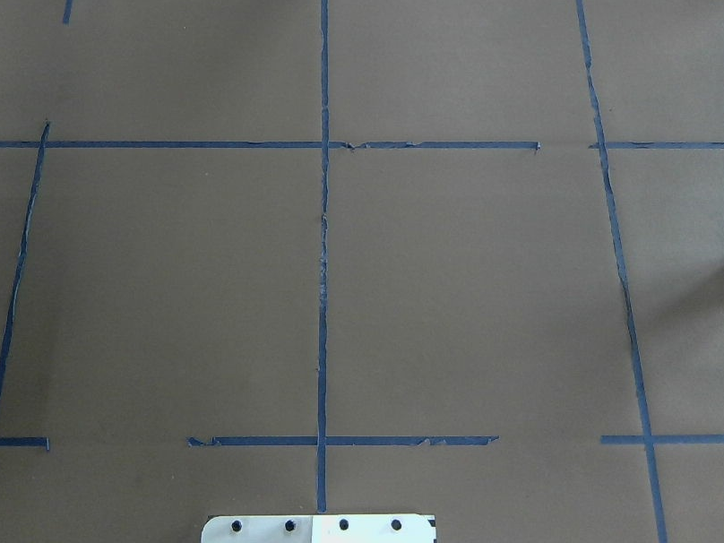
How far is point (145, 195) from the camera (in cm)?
86.4
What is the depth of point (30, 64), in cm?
94.0
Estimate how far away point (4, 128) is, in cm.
90.1
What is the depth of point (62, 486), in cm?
73.5
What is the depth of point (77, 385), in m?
0.77
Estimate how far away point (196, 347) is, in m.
0.80
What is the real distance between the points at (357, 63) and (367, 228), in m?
0.27
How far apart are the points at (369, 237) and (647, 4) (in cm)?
58.8
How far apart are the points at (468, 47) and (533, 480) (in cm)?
61.6
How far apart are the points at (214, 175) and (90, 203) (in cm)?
17.2
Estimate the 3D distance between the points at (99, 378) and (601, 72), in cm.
82.5
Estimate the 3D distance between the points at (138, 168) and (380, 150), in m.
0.34
